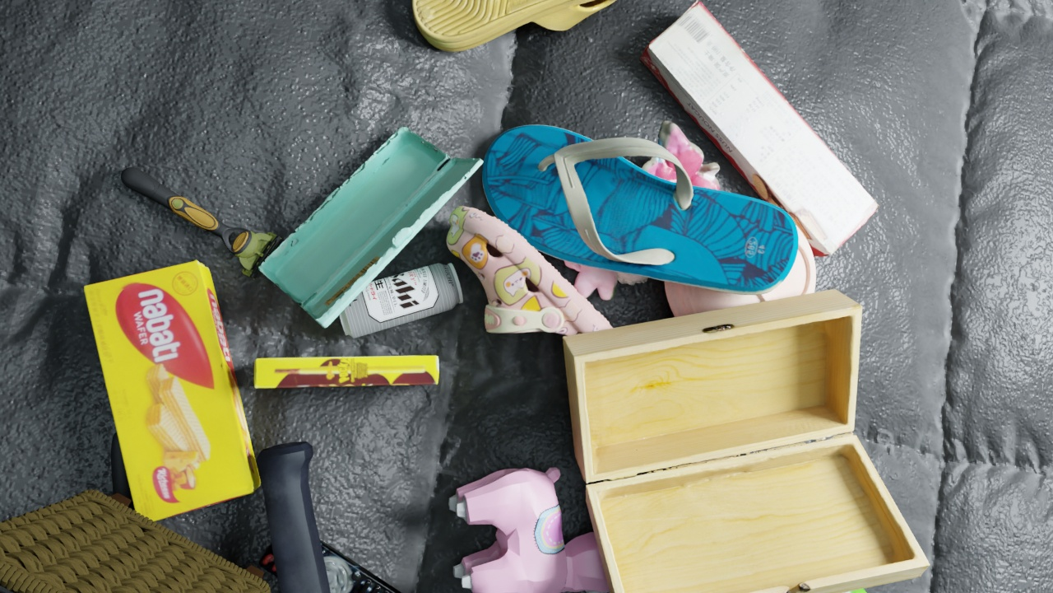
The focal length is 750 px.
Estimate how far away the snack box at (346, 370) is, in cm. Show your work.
Edges: (254, 373), (439, 369)
True span parallel to the image plane ≈ 15.9 cm
Apparent span = √((439 - 254)² + (373 - 369)²) = 185 px
Depth = focal length · true span / apparent span = 750 · 15.9 / 185 = 64.5 cm
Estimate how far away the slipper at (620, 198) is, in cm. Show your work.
Edges: (481, 170), (797, 253)
True span parallel to the image plane ≈ 28.5 cm
Apparent span = √((797 - 481)² + (253 - 170)²) = 327 px
Depth = focal length · true span / apparent span = 750 · 28.5 / 327 = 65.4 cm
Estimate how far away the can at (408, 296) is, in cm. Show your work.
Edges: (339, 317), (459, 282)
True span parallel to the image plane ≈ 11.1 cm
Apparent span = √((459 - 339)² + (317 - 282)²) = 125 px
Depth = focal length · true span / apparent span = 750 · 11.1 / 125 = 66.6 cm
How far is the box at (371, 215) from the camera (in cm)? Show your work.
Edges: (438, 148), (290, 297)
True span parallel to the image plane ≈ 17.9 cm
Apparent span = √((438 - 290)² + (297 - 148)²) = 210 px
Depth = focal length · true span / apparent span = 750 · 17.9 / 210 = 63.9 cm
